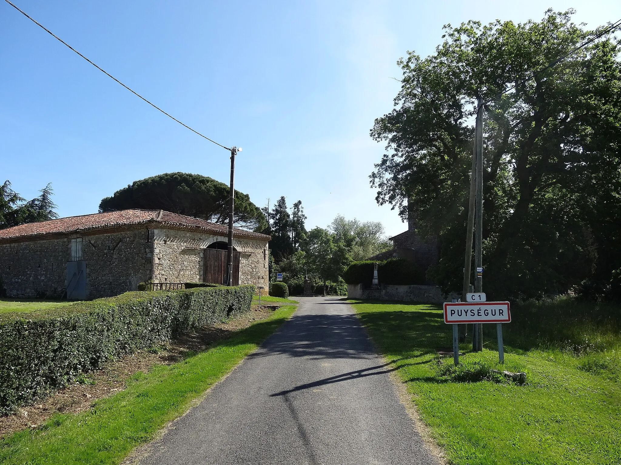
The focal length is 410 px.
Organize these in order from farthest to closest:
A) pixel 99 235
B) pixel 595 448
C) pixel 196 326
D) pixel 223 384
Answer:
pixel 99 235 > pixel 196 326 > pixel 223 384 > pixel 595 448

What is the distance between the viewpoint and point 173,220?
72.0 ft

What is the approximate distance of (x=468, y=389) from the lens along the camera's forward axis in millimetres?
6699

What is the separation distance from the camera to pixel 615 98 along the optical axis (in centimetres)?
1670

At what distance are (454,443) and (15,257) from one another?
29.5 meters

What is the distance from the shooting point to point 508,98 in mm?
17609

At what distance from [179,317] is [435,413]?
27.6 feet

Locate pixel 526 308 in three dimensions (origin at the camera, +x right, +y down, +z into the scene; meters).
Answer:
(10.44, 3.67, 19.95)

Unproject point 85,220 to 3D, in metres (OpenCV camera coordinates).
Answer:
(-14.08, -0.73, 25.81)

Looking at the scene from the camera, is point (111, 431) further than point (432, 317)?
No

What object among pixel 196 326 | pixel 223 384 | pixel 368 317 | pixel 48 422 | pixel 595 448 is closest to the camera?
pixel 595 448

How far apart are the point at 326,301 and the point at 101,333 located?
25.4 meters

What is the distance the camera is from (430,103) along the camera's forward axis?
19969 millimetres

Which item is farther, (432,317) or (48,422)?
(432,317)

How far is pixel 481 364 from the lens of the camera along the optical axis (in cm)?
782

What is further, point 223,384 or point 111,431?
point 223,384

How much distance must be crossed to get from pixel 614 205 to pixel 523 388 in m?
14.0

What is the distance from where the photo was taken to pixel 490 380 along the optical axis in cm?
726

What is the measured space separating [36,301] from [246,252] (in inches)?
459

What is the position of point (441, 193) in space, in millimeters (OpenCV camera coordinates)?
(6386, -1887, 20172)

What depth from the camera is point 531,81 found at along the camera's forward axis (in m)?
18.0

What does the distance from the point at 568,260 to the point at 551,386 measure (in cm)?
1639

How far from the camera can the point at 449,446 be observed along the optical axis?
4.42 meters
